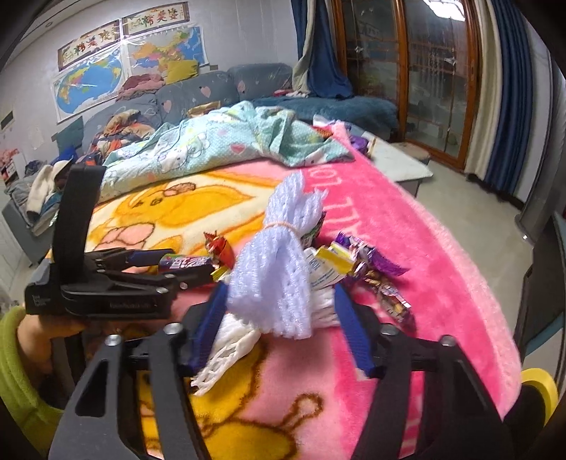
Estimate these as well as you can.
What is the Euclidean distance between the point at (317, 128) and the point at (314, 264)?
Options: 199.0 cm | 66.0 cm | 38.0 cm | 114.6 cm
38.0 cm

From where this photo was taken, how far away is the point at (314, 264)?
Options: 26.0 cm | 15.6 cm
15.6 cm

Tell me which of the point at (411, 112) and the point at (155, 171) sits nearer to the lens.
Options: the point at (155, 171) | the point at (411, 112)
the point at (155, 171)

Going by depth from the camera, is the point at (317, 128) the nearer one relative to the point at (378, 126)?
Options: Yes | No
Yes

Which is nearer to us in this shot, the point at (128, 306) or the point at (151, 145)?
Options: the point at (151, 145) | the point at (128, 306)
the point at (128, 306)

